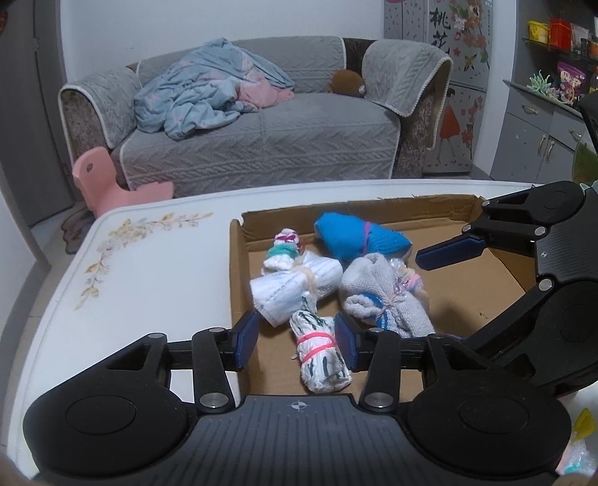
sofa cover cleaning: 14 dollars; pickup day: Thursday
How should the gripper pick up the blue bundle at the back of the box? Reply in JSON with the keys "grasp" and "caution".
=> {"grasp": "Close the jaws gently around the middle, near the tie", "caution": "Lift it straight up so it doesn't drag the bundles beside it"}
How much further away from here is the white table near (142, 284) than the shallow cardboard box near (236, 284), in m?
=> The gap is 0.07 m.
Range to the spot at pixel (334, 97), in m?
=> It's about 1.23 m away.
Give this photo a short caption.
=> Robot gripper over tied bundles in a living room
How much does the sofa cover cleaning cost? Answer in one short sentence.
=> The sofa cover cleaning costs 14 dollars.
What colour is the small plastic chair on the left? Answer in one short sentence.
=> The small chair is pink.
